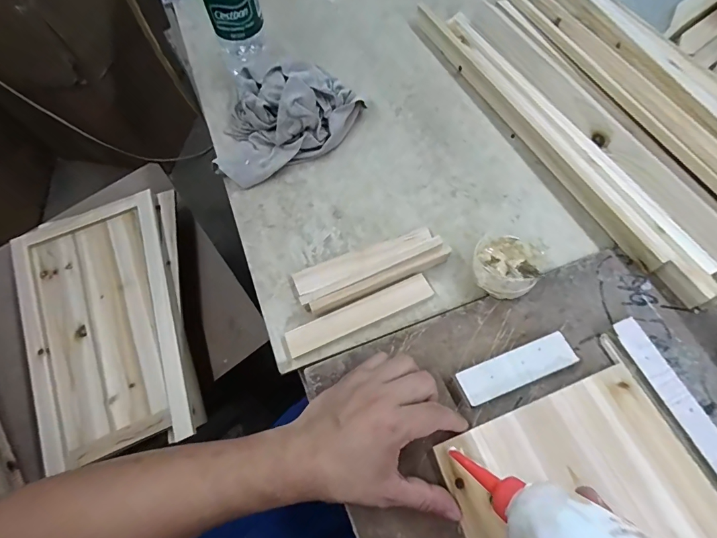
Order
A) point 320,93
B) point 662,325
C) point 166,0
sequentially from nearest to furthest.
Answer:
point 662,325 < point 320,93 < point 166,0

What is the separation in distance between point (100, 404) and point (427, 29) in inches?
28.92

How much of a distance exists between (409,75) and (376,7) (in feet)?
0.467

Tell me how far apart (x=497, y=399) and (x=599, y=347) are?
0.116m

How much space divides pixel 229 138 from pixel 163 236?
305mm

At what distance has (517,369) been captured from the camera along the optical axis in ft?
1.144

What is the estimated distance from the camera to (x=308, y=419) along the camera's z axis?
32.1 centimetres

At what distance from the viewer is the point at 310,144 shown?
0.454 meters

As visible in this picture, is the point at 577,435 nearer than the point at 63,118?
Yes

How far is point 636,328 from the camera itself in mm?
358

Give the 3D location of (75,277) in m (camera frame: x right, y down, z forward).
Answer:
(-0.495, 0.014, 0.660)

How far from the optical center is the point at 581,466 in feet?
1.057

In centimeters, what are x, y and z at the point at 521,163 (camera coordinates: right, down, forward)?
(19.9, -12.9, 46.1)

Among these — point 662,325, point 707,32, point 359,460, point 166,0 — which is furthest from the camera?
point 166,0

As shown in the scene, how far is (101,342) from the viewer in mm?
621

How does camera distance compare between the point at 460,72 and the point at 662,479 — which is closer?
the point at 662,479

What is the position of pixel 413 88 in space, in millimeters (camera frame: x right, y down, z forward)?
(74, -242, 506)

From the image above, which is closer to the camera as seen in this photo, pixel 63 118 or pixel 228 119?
pixel 228 119

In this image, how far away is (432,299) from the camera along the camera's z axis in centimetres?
40.0

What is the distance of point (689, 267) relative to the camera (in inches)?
14.53

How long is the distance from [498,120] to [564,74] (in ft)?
0.287

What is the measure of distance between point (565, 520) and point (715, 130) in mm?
438

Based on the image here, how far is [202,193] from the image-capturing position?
1.484m
